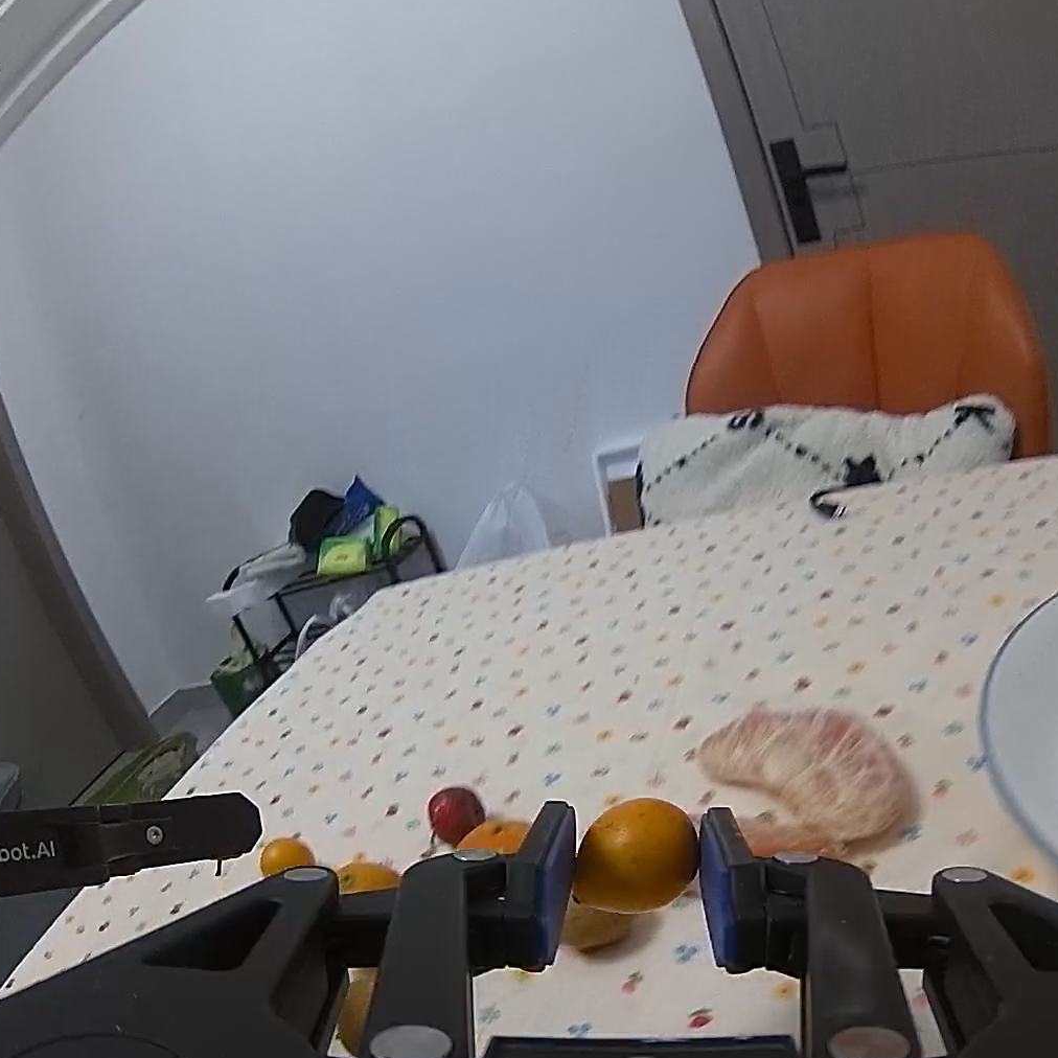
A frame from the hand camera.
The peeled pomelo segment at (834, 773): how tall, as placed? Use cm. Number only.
2.0

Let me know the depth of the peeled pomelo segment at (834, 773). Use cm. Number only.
26.4

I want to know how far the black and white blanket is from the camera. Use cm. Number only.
93.8

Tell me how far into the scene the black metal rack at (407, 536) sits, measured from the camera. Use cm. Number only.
197.6

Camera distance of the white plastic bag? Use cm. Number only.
171.2

